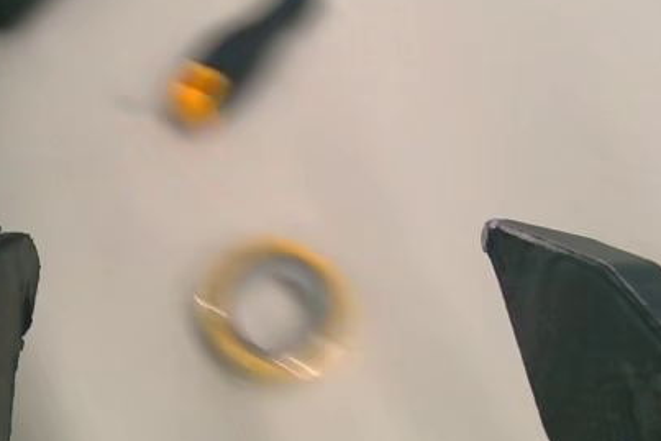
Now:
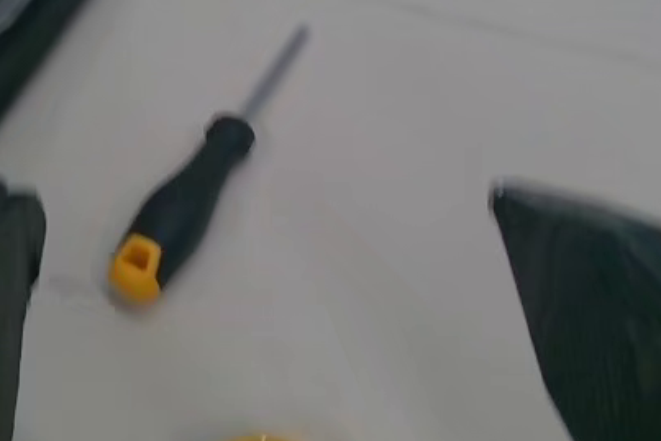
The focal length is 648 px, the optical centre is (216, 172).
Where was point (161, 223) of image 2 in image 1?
[221, 55]
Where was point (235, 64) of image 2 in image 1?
out of view
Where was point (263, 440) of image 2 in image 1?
[281, 242]
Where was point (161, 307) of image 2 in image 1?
[209, 131]
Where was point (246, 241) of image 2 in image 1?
[294, 90]
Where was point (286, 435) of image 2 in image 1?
[300, 249]
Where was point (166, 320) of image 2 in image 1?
[211, 142]
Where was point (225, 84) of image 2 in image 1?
out of view
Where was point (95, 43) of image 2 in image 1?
out of view
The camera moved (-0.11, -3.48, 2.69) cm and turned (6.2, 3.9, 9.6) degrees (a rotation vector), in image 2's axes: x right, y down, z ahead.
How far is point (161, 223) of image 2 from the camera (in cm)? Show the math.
Match in image 1: (221, 55)
Lens distortion: small
Corrected for the turn = (221, 55) rotated by (-6.2, -3.9, -9.6) degrees = (164, 130)
Parallax in y = 130 − 223 = -93 px
Pixels from centre = 130 − 172 = -42 px
Depth = (focal length × move down − pixels from centre × move ahead) / parallax = (648 × (-3.48) − (-42) × 2.69) / (-93) = (-2255.04 − (-112.98)) / (-93) = -2142.06 / (-93) = 23.0 cm
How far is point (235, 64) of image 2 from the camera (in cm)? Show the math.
Match in image 1: out of view, so can't triangulate
Depth ≈ 29.9 cm
